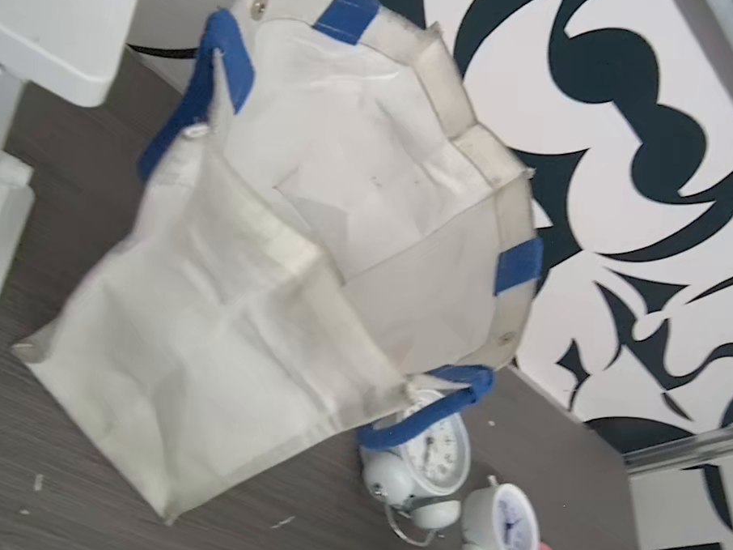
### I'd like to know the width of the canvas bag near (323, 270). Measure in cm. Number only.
19.7

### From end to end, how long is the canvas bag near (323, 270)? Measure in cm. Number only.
38.1

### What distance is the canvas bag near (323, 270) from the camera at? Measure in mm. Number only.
237

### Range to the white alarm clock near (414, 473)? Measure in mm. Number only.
509

